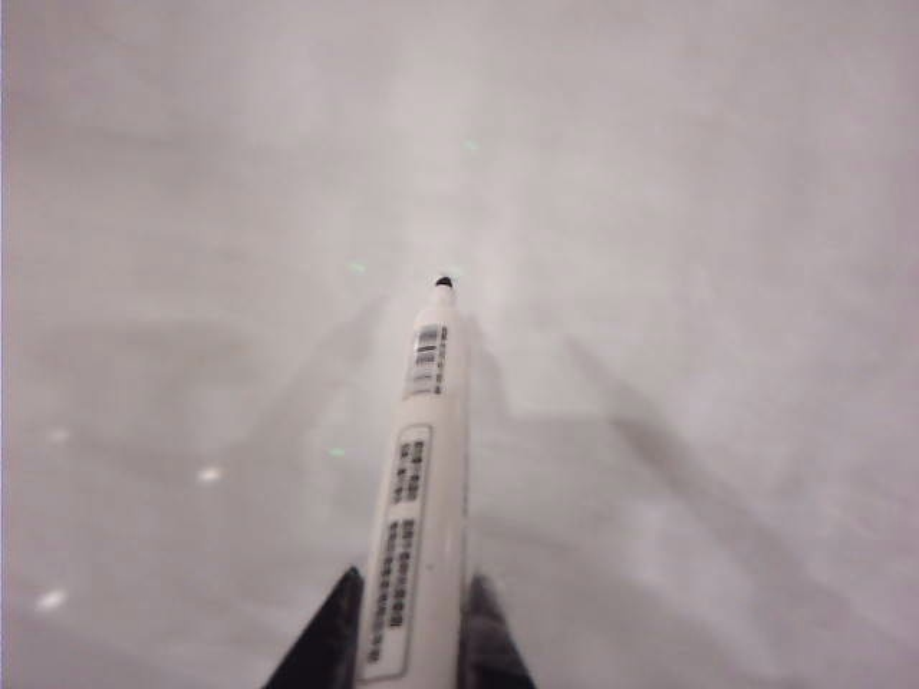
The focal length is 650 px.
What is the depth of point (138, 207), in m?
0.246
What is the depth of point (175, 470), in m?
0.281
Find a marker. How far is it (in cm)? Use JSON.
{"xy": [417, 566], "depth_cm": 9.5}
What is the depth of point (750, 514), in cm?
21.0
